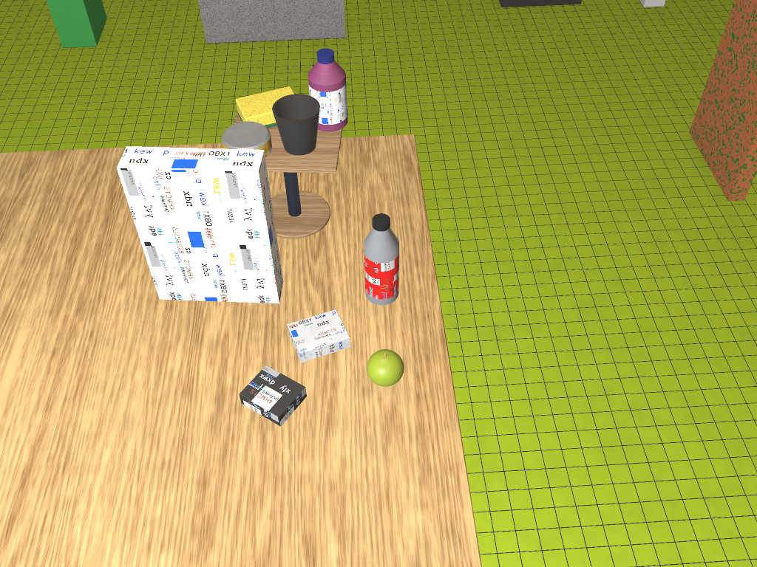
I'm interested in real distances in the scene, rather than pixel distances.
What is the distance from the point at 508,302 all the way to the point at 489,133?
81.2 centimetres

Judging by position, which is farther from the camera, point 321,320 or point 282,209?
point 282,209

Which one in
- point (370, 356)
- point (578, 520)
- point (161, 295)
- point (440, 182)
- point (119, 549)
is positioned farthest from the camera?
point (440, 182)

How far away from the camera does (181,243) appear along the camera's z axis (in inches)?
50.59

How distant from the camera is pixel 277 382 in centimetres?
123.2

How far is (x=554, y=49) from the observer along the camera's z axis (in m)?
3.154

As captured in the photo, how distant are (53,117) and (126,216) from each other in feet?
5.120

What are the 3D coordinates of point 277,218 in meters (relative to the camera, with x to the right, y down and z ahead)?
(-0.200, -0.130, 1.529)

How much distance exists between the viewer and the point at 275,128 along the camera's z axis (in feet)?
4.637

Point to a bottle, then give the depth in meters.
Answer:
[329, 91], 1.342 meters

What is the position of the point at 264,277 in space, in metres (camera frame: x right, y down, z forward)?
(-0.198, -0.010, 1.336)

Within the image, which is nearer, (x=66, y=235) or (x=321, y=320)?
(x=321, y=320)

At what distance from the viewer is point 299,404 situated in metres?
1.232

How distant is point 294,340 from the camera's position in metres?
1.292

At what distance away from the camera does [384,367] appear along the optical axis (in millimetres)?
1221

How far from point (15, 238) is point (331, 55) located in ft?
2.374

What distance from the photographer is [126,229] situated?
59.95 inches

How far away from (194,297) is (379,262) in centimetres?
34.9
